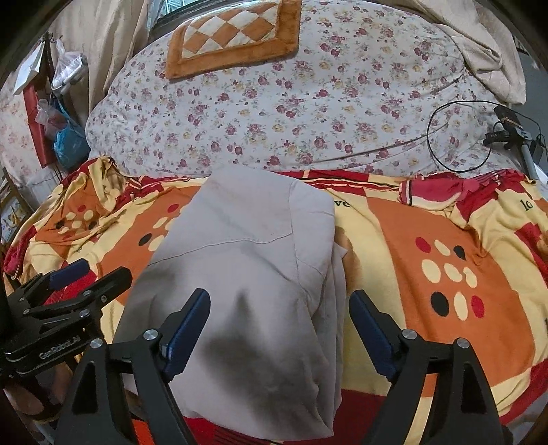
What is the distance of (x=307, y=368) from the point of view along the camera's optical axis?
0.10m

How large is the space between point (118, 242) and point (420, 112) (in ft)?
2.44

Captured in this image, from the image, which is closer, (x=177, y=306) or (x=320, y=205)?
(x=177, y=306)

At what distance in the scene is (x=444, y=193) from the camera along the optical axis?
0.32 m

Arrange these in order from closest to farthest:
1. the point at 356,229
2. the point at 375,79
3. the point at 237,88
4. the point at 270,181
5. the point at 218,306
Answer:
the point at 218,306 → the point at 270,181 → the point at 356,229 → the point at 375,79 → the point at 237,88

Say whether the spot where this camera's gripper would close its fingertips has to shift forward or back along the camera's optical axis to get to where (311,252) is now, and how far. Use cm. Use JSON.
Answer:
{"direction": "forward", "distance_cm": 4.7}

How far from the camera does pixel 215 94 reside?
0.45 meters

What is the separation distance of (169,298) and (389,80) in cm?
61.4

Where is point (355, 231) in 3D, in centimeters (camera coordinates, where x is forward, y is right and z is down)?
(29.2, 11.3, -0.2)

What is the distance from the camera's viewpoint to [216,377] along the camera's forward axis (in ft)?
0.35

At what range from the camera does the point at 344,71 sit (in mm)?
382

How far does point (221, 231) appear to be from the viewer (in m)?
0.21

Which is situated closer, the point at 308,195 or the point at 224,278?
the point at 224,278

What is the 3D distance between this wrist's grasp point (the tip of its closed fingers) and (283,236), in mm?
73

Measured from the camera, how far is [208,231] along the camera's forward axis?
0.719 feet

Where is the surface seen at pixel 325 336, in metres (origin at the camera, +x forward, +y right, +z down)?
(0.140, 0.036, 0.077)

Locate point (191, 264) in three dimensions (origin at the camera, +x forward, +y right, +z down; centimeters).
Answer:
(18.8, -8.2, 3.1)

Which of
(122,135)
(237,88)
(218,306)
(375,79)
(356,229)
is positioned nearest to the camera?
(218,306)

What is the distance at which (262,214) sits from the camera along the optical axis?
222mm

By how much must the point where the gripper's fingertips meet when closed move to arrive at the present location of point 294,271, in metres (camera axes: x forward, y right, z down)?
(0.032, 0.013, -0.006)

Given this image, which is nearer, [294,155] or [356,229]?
[356,229]

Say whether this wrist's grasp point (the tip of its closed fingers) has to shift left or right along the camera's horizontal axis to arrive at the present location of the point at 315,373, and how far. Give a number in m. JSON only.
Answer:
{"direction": "right", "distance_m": 0.021}

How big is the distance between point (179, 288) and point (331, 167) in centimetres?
40.3

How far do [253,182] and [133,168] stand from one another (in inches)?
21.68

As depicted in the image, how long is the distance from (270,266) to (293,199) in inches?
3.68

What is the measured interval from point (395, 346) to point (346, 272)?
0.18 metres

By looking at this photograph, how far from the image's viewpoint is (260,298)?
14.3cm
